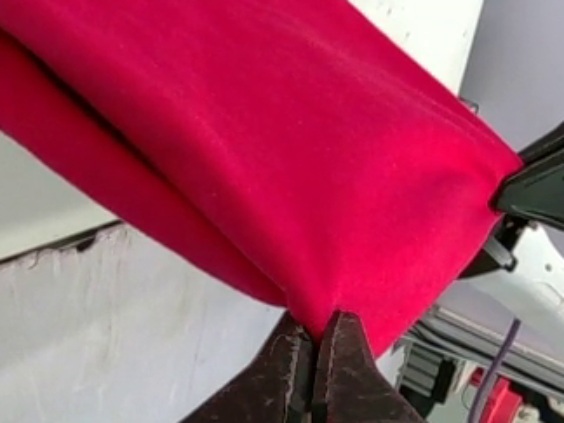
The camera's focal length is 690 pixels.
From the surface at x=197, y=129 to the surface at x=331, y=265 it is 4.4 centimeters.
For the surface at x=557, y=25 versus the surface at x=141, y=119, closer to the camera is the surface at x=141, y=119.
Looking at the surface at x=127, y=124 and the surface at x=58, y=228, the one further back is the surface at x=58, y=228.
The camera sees the surface at x=51, y=30 at a depth of 17.2 centimeters.
The distance from the surface at x=557, y=25 to the surface at x=141, y=119 is 69.6 centimeters.
Seen from the camera, the surface at x=197, y=129 lies at a depth of 15.8 centimeters.
